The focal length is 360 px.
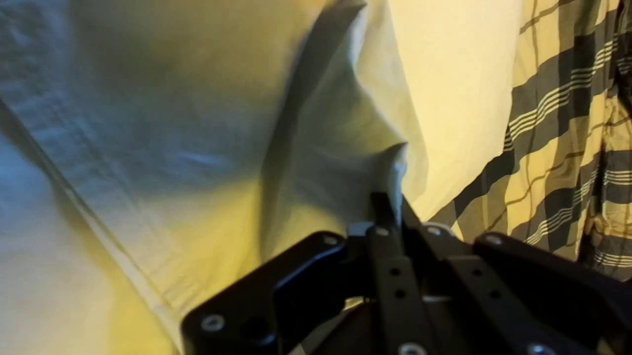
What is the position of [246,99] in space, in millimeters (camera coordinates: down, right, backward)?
(-37, -34, -170)

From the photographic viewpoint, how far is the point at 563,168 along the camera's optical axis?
2.497 feet

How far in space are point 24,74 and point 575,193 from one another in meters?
1.00

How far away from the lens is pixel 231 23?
154 mm

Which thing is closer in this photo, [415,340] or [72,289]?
[415,340]

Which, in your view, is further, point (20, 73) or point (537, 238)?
point (537, 238)

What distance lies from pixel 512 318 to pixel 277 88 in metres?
0.14

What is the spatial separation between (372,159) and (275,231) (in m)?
0.07

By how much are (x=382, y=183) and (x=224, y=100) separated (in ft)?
0.27

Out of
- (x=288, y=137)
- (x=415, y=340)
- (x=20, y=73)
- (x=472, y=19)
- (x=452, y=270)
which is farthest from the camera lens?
(x=472, y=19)

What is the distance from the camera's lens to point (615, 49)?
0.74 metres

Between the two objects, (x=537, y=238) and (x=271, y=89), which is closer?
(x=271, y=89)

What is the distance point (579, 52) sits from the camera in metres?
0.64

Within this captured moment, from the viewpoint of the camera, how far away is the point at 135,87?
0.474ft

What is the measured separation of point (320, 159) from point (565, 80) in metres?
0.66

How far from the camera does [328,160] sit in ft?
0.58

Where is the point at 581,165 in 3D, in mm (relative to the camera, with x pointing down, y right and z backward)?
(-30, 581, -799)

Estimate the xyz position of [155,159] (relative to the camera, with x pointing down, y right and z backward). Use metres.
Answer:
(-0.008, -0.071, -0.157)

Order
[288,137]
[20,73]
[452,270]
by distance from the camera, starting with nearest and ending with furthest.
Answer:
[452,270]
[20,73]
[288,137]

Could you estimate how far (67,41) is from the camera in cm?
12.9

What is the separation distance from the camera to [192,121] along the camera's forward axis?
0.527 feet

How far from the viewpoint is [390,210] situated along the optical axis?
0.486 feet

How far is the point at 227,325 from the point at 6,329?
111 millimetres
